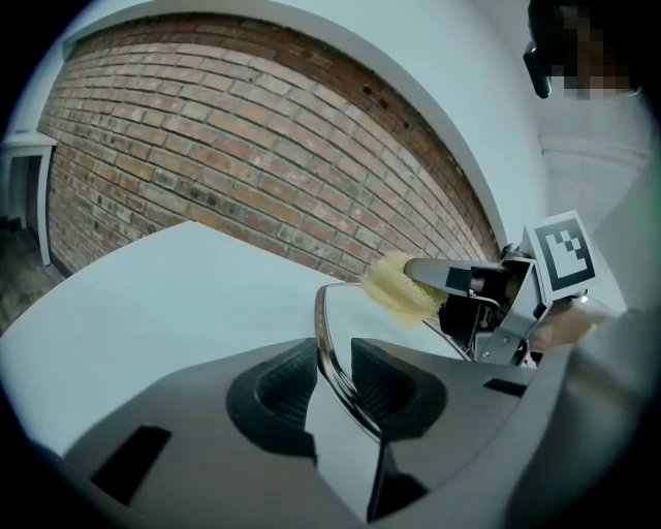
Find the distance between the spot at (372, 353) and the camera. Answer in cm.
around 7.8 cm
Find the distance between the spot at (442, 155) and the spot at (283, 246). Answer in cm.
around 77.2 cm
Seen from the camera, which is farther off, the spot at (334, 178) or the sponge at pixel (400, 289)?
the spot at (334, 178)
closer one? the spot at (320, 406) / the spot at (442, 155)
the spot at (320, 406)
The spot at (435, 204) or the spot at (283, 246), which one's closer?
the spot at (283, 246)
